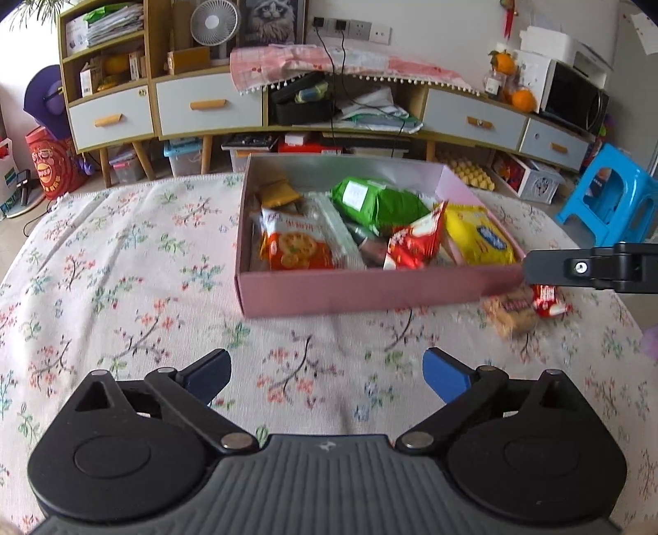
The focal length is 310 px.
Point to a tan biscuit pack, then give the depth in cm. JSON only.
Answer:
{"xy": [511, 311], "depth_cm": 22.3}

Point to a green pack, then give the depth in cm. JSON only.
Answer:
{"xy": [378, 203], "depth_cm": 24.0}

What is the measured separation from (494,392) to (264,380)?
0.143m

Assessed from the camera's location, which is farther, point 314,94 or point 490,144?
point 490,144

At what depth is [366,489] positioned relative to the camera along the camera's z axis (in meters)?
0.046

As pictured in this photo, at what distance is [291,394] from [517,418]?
14.3 cm

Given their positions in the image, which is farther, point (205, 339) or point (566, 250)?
point (205, 339)

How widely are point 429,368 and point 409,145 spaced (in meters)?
1.071

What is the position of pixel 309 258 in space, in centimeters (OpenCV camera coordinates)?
(-1.1, -1.5, 21.0)

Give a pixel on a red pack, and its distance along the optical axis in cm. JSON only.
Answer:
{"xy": [415, 245], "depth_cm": 20.1}

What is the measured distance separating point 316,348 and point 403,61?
1055 millimetres

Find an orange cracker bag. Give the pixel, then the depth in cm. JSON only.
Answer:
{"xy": [295, 248], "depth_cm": 20.9}

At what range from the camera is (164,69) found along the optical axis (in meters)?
0.750

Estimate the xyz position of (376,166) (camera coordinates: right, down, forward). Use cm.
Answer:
(6.1, -13.9, 35.4)

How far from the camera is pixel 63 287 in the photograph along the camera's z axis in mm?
216

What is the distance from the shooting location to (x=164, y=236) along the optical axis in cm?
27.6

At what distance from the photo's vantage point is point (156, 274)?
241 mm

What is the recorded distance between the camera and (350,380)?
193mm

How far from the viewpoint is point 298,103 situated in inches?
33.35

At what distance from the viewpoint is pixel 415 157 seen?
1193 millimetres

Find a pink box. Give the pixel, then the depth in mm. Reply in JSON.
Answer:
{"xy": [370, 290], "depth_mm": 216}

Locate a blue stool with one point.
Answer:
(613, 197)

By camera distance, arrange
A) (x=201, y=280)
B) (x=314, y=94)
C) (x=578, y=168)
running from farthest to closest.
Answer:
(x=578, y=168) → (x=314, y=94) → (x=201, y=280)
